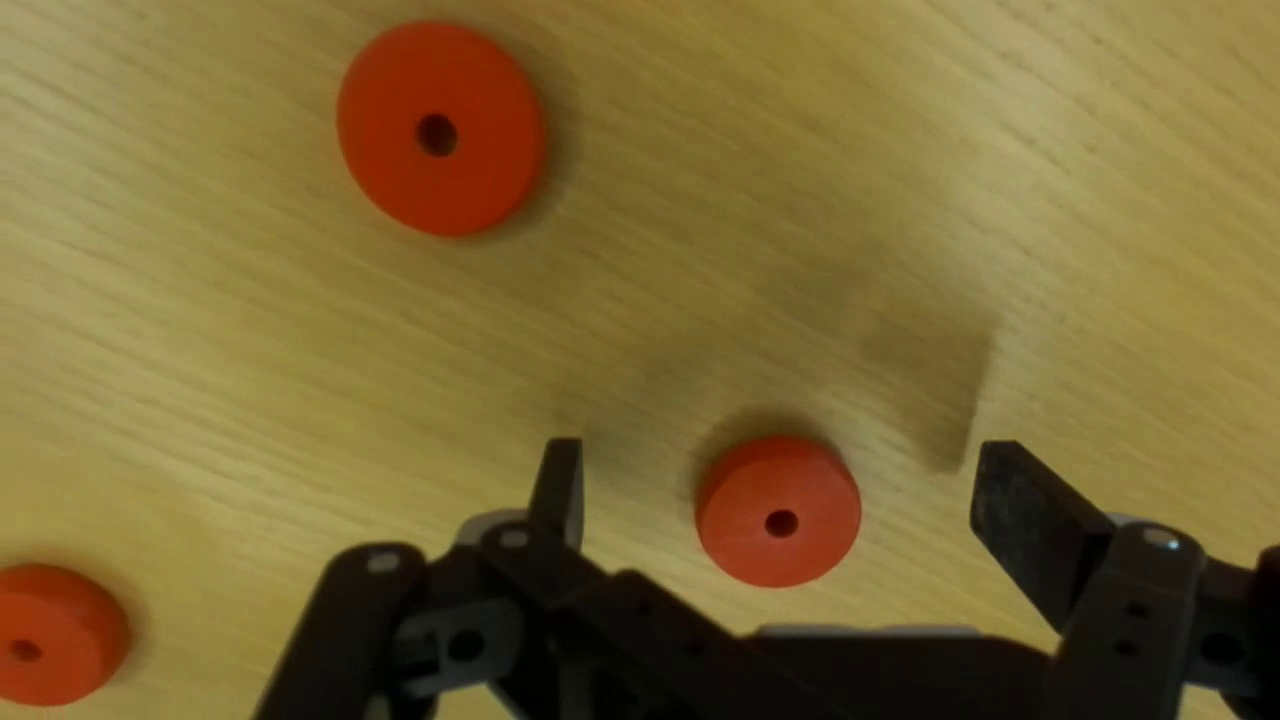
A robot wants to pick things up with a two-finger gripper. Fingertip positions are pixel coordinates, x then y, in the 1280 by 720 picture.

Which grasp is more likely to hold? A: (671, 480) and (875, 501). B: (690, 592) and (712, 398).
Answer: A

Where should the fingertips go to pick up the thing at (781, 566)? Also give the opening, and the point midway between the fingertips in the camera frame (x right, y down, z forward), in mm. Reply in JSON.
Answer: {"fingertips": [[653, 536], [898, 466]], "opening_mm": 59, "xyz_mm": [31, 32, 171]}

